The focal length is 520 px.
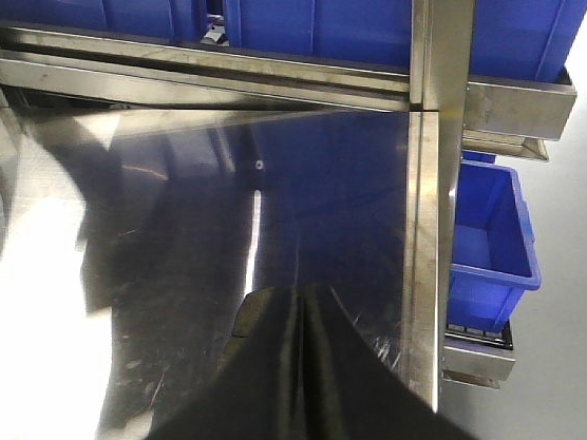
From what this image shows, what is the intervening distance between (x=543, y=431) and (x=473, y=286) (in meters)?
0.412

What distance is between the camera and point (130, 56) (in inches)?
28.10

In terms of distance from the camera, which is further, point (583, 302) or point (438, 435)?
point (583, 302)

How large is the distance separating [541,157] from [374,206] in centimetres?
34.8

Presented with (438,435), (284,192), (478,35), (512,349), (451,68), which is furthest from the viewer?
(512,349)

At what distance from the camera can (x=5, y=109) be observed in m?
0.748

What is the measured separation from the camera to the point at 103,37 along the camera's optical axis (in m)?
0.710

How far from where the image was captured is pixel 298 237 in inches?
18.70

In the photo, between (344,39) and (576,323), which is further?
(576,323)

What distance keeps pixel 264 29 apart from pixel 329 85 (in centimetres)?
12.1

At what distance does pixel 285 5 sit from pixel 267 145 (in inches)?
8.10

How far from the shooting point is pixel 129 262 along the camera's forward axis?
471 millimetres

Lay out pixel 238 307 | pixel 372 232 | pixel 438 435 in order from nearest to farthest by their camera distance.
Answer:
pixel 438 435 → pixel 238 307 → pixel 372 232

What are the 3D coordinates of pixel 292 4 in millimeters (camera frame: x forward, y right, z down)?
(668, -1, -280)

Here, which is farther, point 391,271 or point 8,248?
point 8,248

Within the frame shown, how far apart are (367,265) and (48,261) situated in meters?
0.288

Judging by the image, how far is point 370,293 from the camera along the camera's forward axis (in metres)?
0.418

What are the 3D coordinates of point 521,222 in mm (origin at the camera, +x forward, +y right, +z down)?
(1076, 469, 4)

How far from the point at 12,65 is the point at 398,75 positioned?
0.520m

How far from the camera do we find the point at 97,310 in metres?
0.431

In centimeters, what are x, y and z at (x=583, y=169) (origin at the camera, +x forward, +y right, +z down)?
(175.9, 98.0, -17.2)

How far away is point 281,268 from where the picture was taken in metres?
0.448

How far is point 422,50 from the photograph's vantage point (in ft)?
1.887
